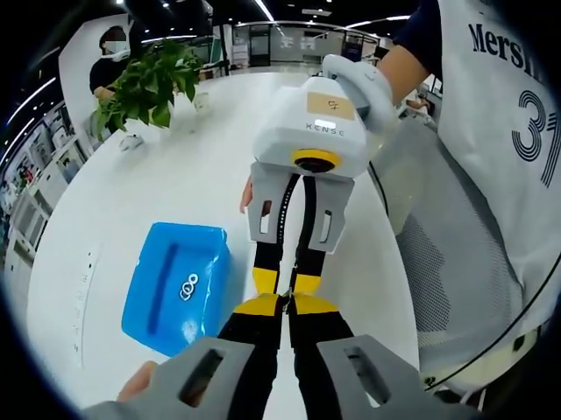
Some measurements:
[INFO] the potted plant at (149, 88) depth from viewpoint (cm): 27.9
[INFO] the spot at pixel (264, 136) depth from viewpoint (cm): 9.2
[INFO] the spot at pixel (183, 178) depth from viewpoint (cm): 35.9
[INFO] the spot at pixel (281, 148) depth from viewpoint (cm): 9.4
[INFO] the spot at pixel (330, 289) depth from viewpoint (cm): 22.2
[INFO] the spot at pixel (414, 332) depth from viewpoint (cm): 16.7
